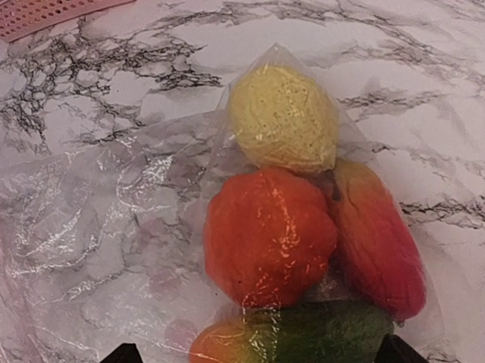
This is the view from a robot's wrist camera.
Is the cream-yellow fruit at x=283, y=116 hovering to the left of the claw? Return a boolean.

false

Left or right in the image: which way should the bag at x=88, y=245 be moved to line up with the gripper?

right

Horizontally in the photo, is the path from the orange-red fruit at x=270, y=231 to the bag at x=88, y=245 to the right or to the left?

left

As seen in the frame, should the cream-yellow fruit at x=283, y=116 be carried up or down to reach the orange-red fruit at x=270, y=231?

down

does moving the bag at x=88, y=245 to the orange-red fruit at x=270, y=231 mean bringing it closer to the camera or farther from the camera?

closer

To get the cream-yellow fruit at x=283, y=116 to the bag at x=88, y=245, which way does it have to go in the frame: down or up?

down

